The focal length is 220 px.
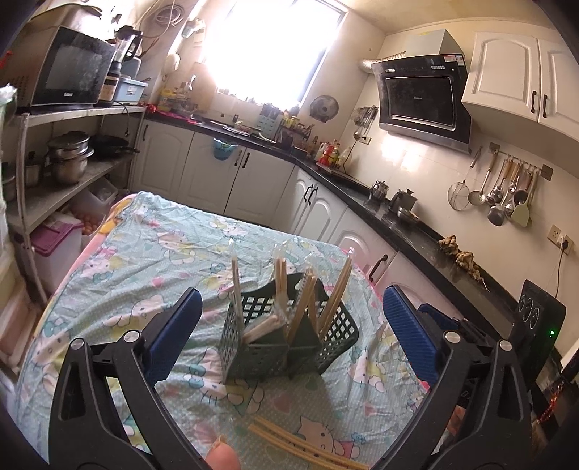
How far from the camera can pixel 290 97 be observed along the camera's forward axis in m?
2.00

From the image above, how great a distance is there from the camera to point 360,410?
0.869 feet

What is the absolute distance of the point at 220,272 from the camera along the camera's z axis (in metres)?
0.46

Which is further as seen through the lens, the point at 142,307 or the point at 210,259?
the point at 210,259

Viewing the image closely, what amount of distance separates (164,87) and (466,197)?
2452 millimetres

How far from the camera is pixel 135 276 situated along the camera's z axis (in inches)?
13.06

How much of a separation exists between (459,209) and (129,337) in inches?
53.40

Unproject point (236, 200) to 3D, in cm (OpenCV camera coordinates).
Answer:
(-41.7, -24.4, 174.3)

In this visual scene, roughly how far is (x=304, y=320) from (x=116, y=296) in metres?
0.31

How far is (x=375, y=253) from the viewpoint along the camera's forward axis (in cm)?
82.0

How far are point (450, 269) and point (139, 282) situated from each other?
0.92 m

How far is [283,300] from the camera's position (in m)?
0.27

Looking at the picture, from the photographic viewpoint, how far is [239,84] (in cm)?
179.4

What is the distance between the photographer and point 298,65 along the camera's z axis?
184.8 centimetres

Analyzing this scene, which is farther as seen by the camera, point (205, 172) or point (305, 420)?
point (205, 172)

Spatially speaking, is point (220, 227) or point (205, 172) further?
point (205, 172)

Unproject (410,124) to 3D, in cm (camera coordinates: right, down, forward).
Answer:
(85.4, -74.1, 126.8)
